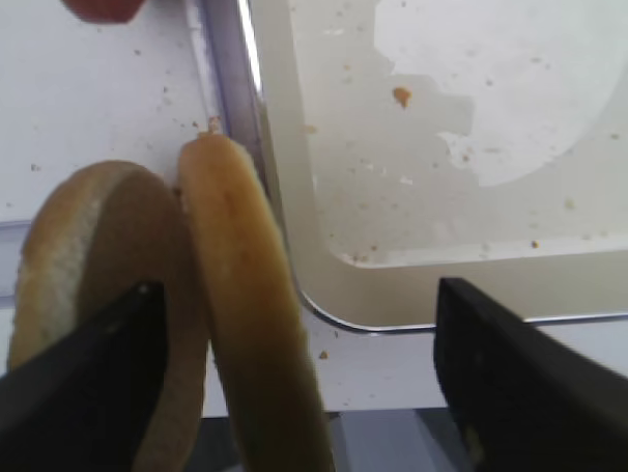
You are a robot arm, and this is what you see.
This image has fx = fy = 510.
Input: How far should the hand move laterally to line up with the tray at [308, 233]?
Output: Right by 0.003m.
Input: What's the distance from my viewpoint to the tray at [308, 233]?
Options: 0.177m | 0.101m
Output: 0.177m
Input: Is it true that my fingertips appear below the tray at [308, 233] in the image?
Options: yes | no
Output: yes
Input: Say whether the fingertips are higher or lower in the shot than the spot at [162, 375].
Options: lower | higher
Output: higher
